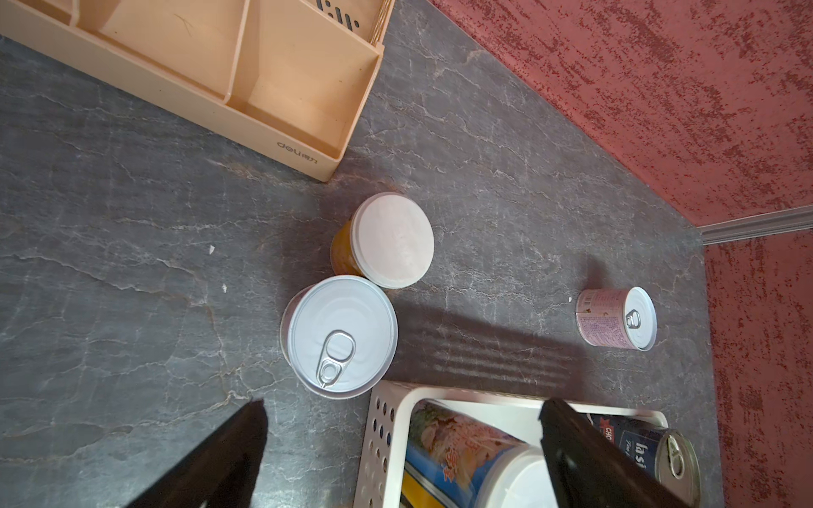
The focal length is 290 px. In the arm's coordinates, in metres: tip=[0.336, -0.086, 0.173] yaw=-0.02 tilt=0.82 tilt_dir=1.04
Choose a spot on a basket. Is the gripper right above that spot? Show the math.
Basket: at (379, 450)
Going straight down, the gripper lands at: (328, 368)
Error right in the picture ≈ 0.043 m
Error up in the picture ≈ -0.057 m
Picture right, in the arm's axes = (cos(yaw), sin(yaw)) = (cos(-0.02), sin(-0.02)) = (1.000, -0.020)
Picture up, in the arm's axes = (-sin(yaw), cos(yaw)) = (0.020, 1.000)
Move = error right × picture right + error up × picture up = 0.043 × (1.000, -0.020) + (-0.057) × (0.020, 1.000) = (0.042, -0.058) m
New position = tip + move = (0.336, -0.086) + (0.042, -0.058) = (0.378, -0.144) m
Length of the move = √(0.042² + (-0.058)²) = 0.072 m
Lined up (within 0.02 m)? 0.072 ≥ 0.02, so no
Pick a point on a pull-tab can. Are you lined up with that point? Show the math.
Pull-tab can: at (340, 325)
Going straight down, the gripper lands at: (328, 368)
Error right in the picture ≈ 0.005 m
Error up in the picture ≈ 0.026 m
Picture right, in the arm's axes = (cos(yaw), sin(yaw)) = (cos(-0.02), sin(-0.02)) = (1.000, -0.020)
Picture up, in the arm's axes = (-sin(yaw), cos(yaw)) = (0.020, 1.000)
Move = error right × picture right + error up × picture up = 0.005 × (1.000, -0.020) + 0.026 × (0.020, 1.000) = (0.006, 0.026) m
New position = tip + move = (0.336, -0.086) + (0.006, 0.026) = (0.342, -0.060) m
Length of the move = √(0.006² + 0.026²) = 0.027 m
Lined up (within 0.02 m)? 0.027 ≥ 0.02, so no
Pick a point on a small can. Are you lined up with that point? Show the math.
Small can: at (616, 320)
Going straight down, the gripper lands at: (328, 368)
Error right in the picture ≈ 0.358 m
Error up in the picture ≈ 0.028 m
Picture right, in the arm's axes = (cos(yaw), sin(yaw)) = (cos(-0.02), sin(-0.02)) = (1.000, -0.020)
Picture up, in the arm's axes = (-sin(yaw), cos(yaw)) = (0.020, 1.000)
Move = error right × picture right + error up × picture up = 0.358 × (1.000, -0.020) + 0.028 × (0.020, 1.000) = (0.359, 0.021) m
New position = tip + move = (0.336, -0.086) + (0.359, 0.021) = (0.695, -0.065) m
Length of the move = √(0.359² + 0.021²) = 0.360 m
Lined up (within 0.02 m)? 0.360 ≥ 0.02, so no
